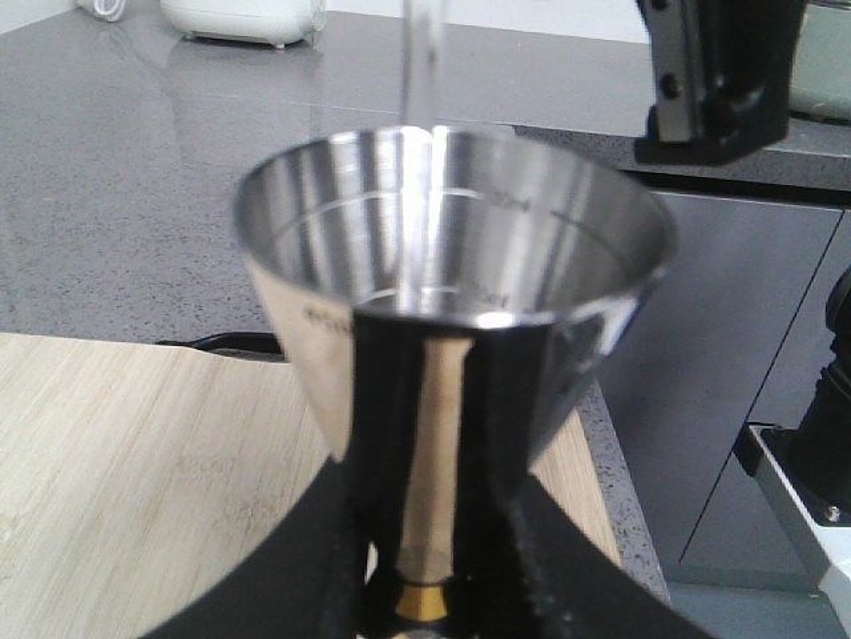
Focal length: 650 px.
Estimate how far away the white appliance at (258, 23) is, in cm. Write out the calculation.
Physical size ≈ 20.2 cm
Edges: (173, 23), (323, 23)
Size in pixels = 323 − 173 = 150 px
Distance from the camera = focal length × physical size ÷ size in pixels = 650 × 20.2 ÷ 150 = 87.5 cm
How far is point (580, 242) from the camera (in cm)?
9.0
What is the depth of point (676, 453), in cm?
101.0
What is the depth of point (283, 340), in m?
0.066
